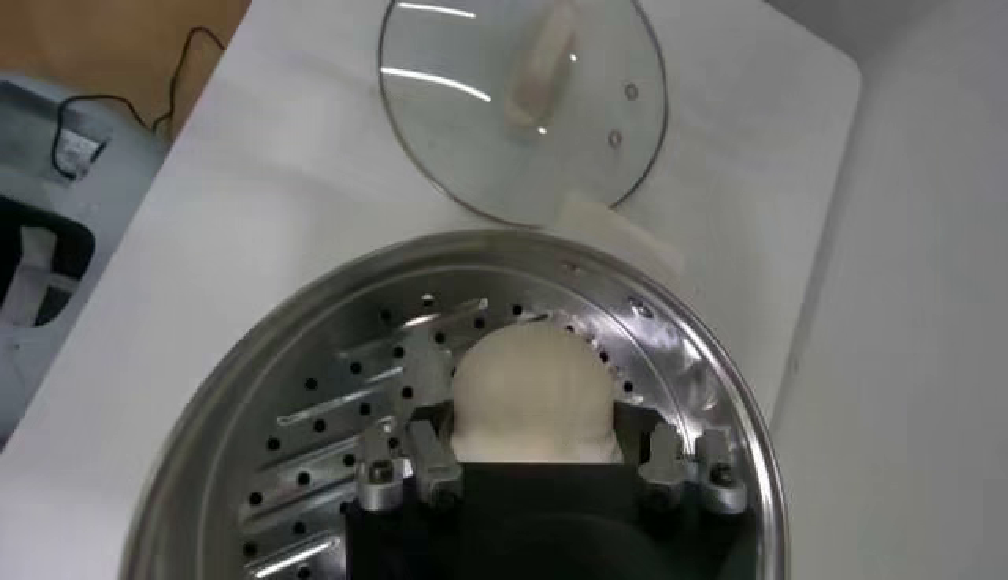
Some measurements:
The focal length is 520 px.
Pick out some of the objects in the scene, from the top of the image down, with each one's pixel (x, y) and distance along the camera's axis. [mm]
- glass pot lid: [512, 109]; 451 mm
- metal steamer pot: [255, 475]; 264 mm

